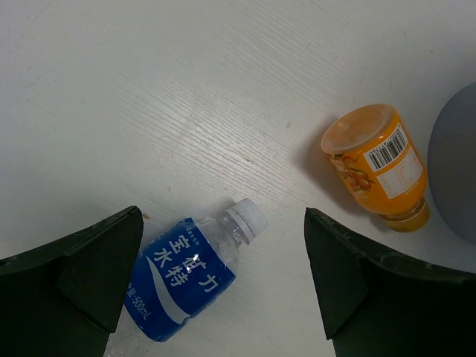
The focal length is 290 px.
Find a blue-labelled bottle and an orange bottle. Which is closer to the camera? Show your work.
Blue-labelled bottle: at (182, 271), depth ~ 19.1 cm
Orange bottle: at (367, 145), depth ~ 21.3 cm
Compare the depths: 19.1 < 21.3
Answer: blue-labelled bottle
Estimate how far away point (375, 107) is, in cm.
23.9
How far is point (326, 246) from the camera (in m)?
0.113
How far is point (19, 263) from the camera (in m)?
0.076
